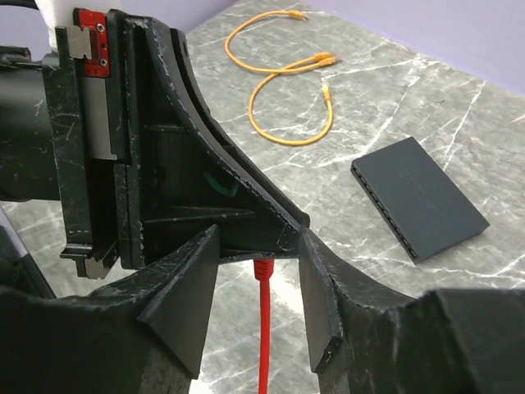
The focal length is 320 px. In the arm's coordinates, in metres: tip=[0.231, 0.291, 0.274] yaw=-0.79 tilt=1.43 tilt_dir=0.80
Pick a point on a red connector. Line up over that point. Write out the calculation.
Red connector: at (263, 267)
Where the gripper would land: (259, 241)
Offset right in the picture: about -0.001 m
Offset up in the picture: about -0.004 m
Picture right, in the arm's axes = (cos(yaw), sin(yaw)) = (cos(-0.79), sin(-0.79)) = (0.704, -0.710)
Picture up, in the arm's axes = (-sin(yaw), cos(yaw)) = (0.710, 0.704)
Move = offset right * picture right + offset up * picture up = -0.001 * (0.704, -0.710) + (-0.004) * (0.710, 0.704) = (-0.004, -0.002) m
Target = tip + move = (0.231, 0.291) + (-0.004, -0.002) = (0.227, 0.289) m
Length of the move = sqrt((-0.004)^2 + (-0.002)^2) = 0.004 m
Lined up before the move (within 0.02 m)? 0.004 < 0.02, so yes
